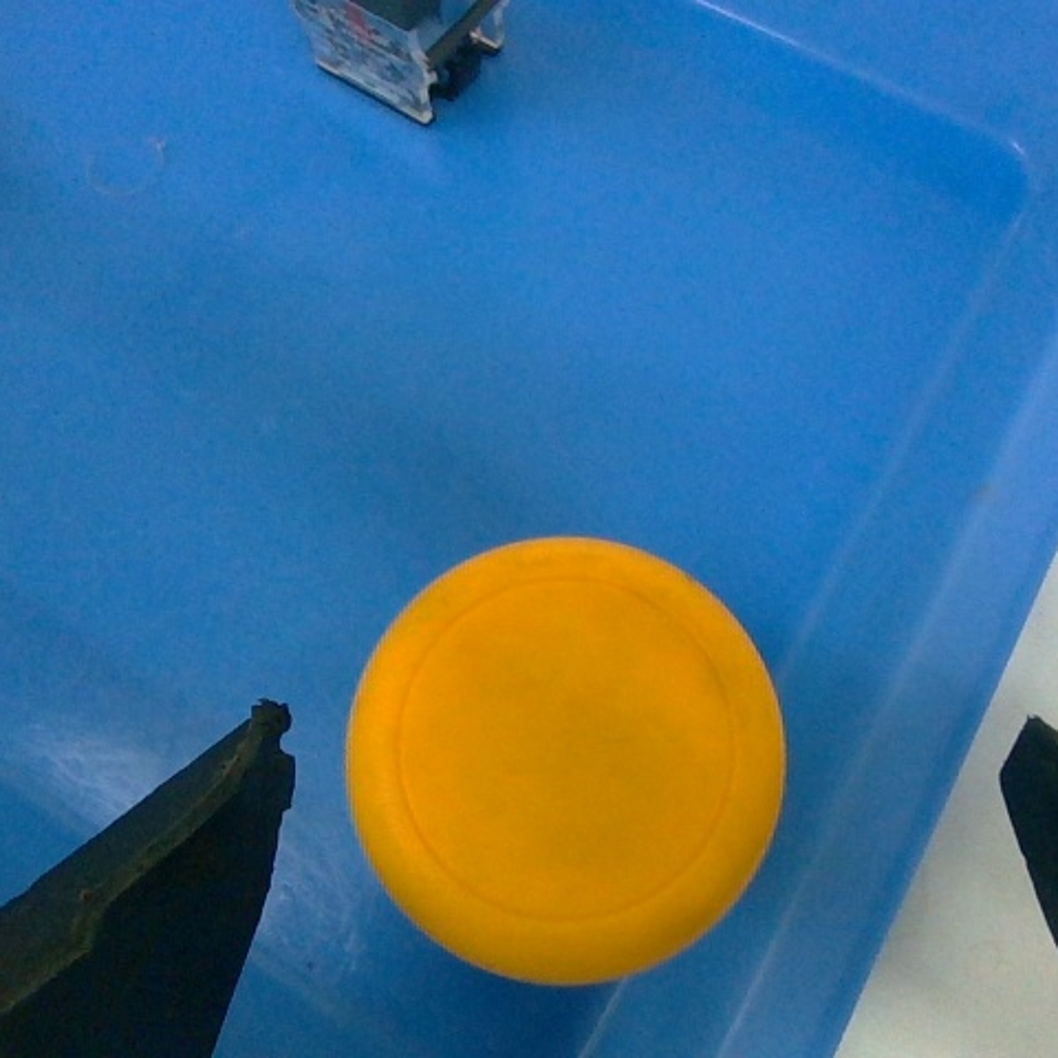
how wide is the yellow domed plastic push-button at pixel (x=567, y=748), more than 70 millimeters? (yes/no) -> No.
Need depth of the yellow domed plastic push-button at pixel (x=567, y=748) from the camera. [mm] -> 79 millimeters.
